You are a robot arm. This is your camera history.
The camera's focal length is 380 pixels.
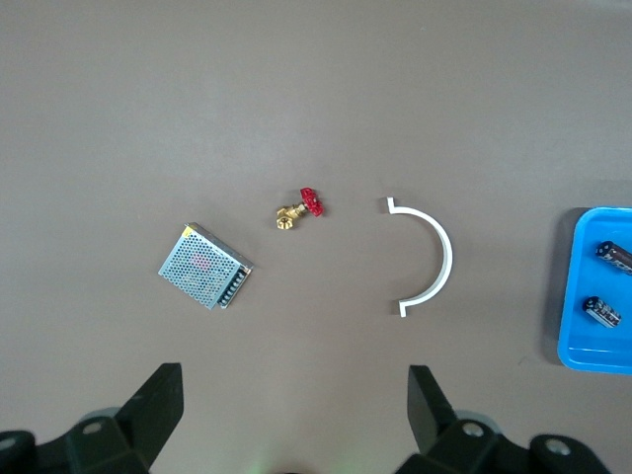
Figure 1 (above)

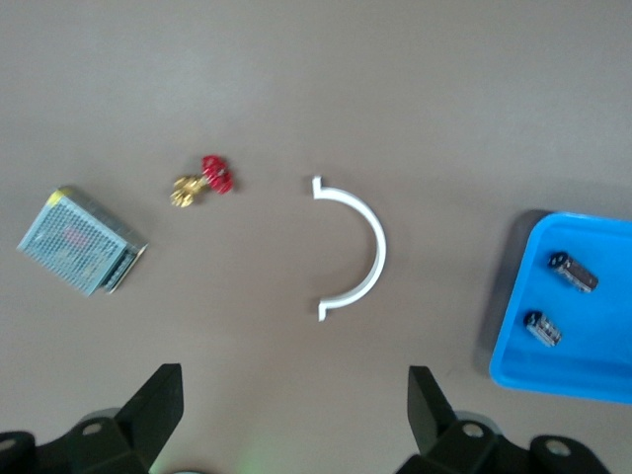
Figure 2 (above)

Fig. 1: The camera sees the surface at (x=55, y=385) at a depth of 731 millimetres.
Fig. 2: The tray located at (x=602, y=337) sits 563 millimetres from the camera.
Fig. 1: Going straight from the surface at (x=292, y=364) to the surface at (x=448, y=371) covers 273 millimetres.
